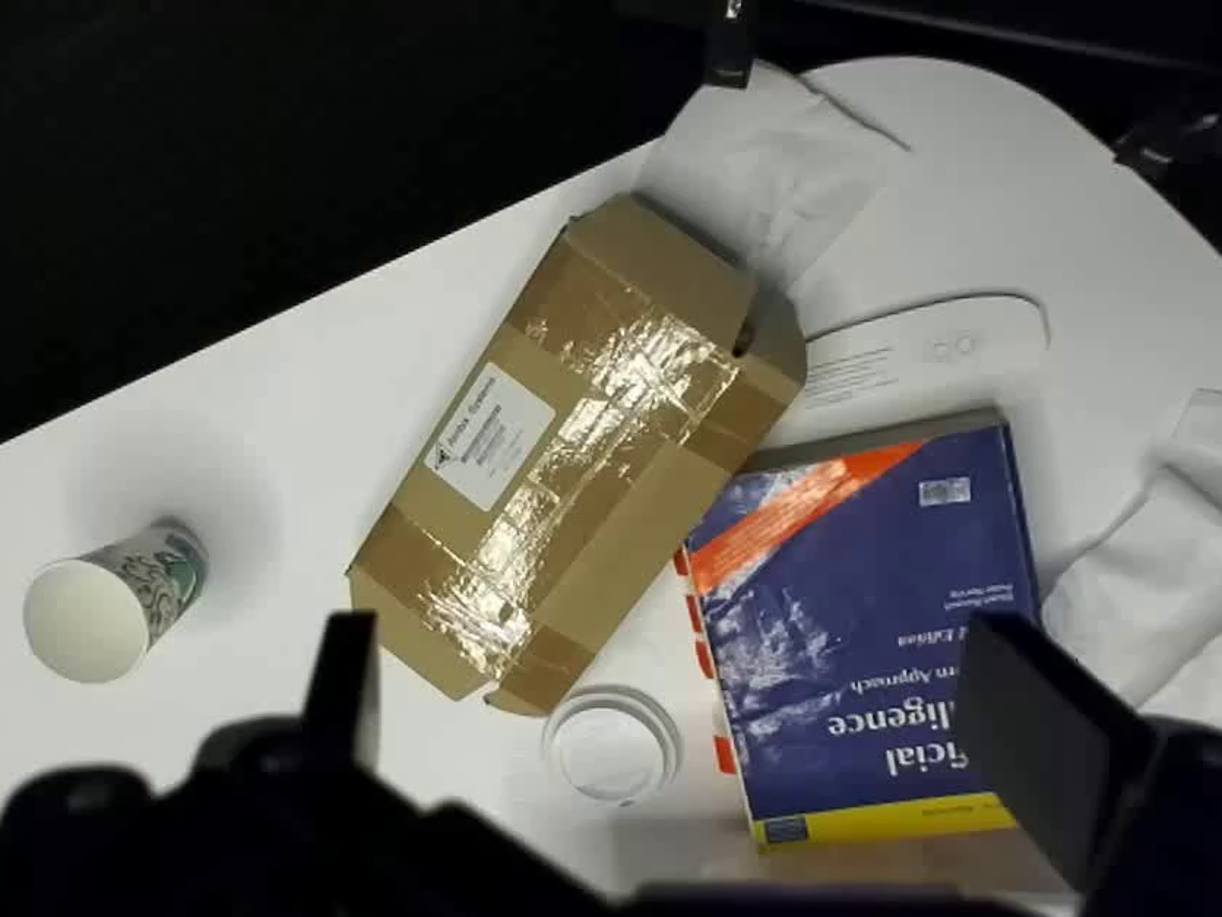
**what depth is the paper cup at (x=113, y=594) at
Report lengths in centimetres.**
Roughly 66.0 cm

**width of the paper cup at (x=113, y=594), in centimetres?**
Roughly 7.2 cm

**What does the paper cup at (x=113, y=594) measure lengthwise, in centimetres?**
Roughly 12.2 cm

